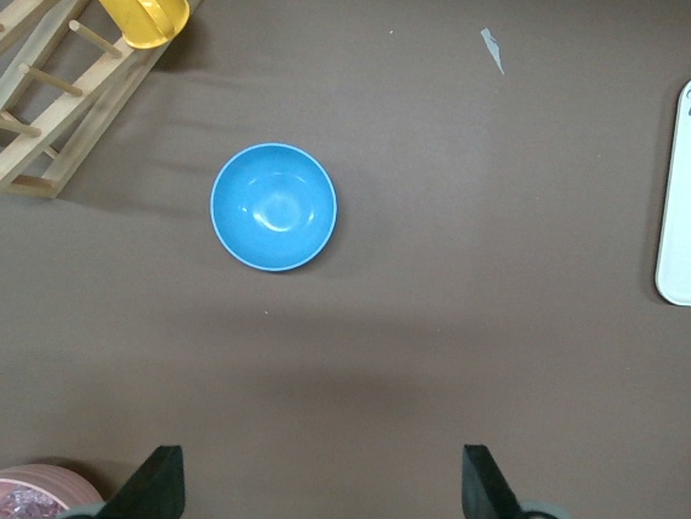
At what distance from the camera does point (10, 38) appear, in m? About 0.498m
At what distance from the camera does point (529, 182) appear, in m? About 0.547m
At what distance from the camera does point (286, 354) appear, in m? About 0.571m
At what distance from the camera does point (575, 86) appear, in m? About 0.537m
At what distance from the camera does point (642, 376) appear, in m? About 0.558m
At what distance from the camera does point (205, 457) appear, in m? About 0.584m
